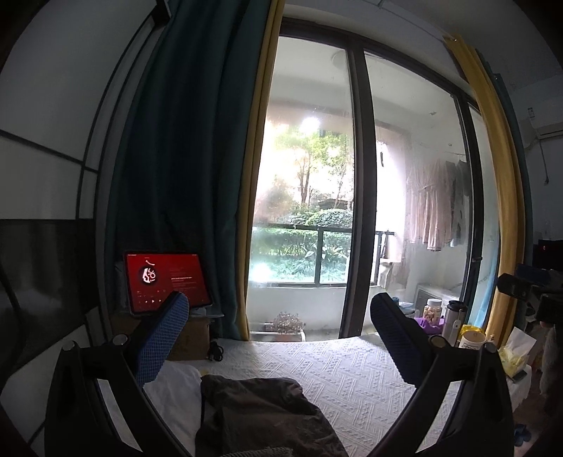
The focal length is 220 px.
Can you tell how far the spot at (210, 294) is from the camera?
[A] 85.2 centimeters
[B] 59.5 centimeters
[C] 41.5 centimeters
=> [B]
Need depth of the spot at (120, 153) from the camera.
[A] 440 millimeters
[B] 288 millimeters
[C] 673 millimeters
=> [A]
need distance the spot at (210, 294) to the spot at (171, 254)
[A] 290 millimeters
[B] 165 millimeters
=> [B]
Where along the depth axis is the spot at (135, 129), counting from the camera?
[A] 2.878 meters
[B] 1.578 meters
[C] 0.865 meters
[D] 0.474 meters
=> [D]
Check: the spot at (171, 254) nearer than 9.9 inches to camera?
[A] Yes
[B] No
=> [B]
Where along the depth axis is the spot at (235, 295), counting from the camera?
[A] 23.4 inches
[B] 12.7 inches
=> [A]
